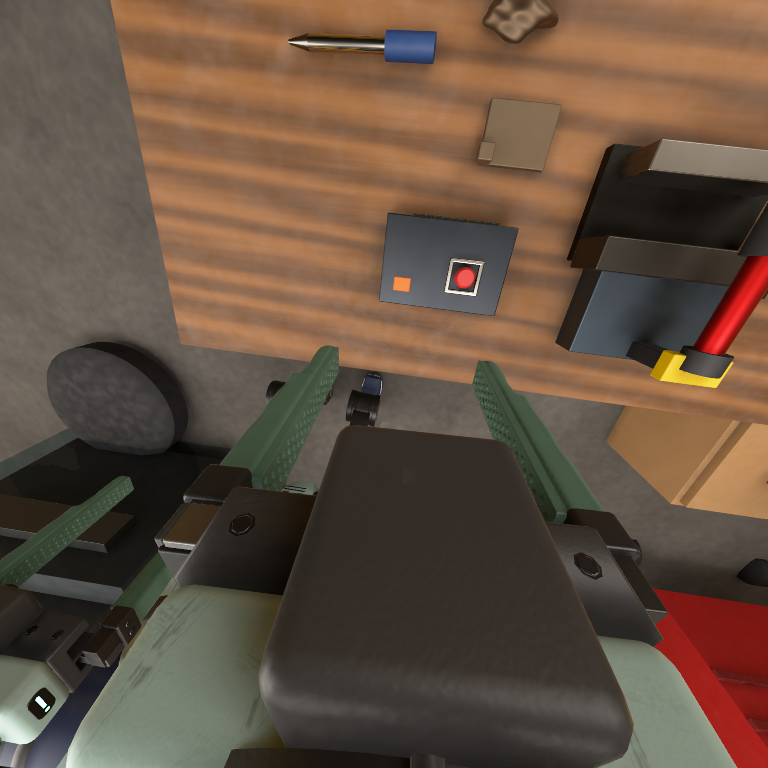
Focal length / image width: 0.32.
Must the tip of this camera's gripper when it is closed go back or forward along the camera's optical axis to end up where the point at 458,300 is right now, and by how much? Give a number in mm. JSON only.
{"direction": "forward", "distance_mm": 257}

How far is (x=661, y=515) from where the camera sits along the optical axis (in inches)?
63.30

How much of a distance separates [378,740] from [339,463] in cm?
2.7

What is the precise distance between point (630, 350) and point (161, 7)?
0.796 meters

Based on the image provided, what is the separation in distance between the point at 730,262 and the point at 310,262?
22.47 inches

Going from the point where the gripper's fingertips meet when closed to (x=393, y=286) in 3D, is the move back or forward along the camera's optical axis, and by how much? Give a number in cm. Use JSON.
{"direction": "forward", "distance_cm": 25.4}

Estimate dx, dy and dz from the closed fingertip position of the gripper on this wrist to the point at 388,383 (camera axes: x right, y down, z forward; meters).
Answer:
(0.009, 0.008, 1.245)

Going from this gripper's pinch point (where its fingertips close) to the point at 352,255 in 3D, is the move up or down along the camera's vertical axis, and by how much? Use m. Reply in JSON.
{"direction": "up", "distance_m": 0.201}

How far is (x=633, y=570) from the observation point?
6.4 cm

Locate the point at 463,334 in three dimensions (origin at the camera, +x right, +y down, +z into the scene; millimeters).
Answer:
(142, -88, 500)

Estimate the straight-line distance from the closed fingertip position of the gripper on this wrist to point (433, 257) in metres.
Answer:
0.297

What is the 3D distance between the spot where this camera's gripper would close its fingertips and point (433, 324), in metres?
0.351

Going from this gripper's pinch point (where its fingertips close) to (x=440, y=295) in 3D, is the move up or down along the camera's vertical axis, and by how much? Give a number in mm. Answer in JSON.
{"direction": "up", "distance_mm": 123}

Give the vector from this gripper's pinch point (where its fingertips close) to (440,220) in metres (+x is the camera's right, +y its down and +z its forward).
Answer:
(0.064, -0.213, 0.216)

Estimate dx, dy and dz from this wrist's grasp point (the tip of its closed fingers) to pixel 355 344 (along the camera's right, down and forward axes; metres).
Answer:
(-0.067, -0.063, 0.358)

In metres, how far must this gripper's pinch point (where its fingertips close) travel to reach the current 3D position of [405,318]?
0.347

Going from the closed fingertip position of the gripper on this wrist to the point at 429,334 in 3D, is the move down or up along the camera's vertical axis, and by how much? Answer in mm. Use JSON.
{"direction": "up", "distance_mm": 78}

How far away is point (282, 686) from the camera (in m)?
0.023

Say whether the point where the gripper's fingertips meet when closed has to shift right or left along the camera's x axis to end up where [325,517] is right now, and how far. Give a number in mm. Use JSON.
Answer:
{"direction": "left", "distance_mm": 21}

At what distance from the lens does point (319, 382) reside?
130 mm
